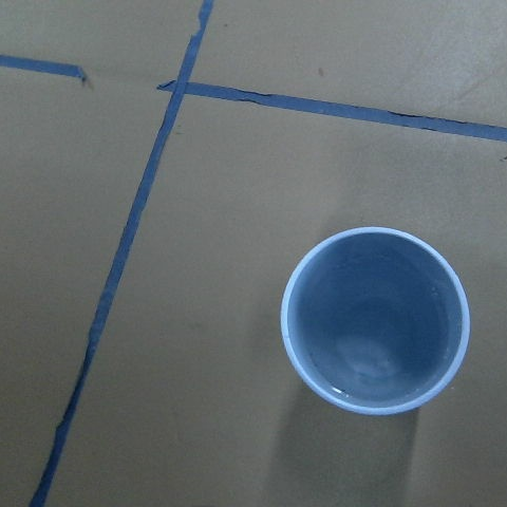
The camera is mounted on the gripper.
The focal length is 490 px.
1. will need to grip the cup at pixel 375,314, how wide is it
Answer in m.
approx. 0.078 meters
